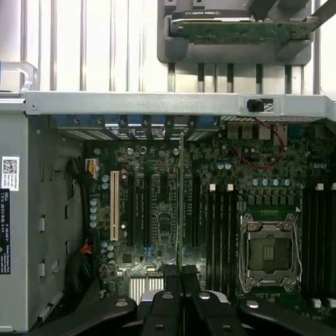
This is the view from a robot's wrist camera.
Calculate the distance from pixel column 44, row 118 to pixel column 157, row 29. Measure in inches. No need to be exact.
about 9 inches
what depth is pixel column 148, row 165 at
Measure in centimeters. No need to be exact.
about 35 centimeters
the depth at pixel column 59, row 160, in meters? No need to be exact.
about 0.27 meters
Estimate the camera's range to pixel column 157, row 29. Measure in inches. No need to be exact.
about 15 inches
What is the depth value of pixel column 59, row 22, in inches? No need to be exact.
about 14 inches
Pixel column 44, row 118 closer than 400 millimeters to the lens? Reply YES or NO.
YES
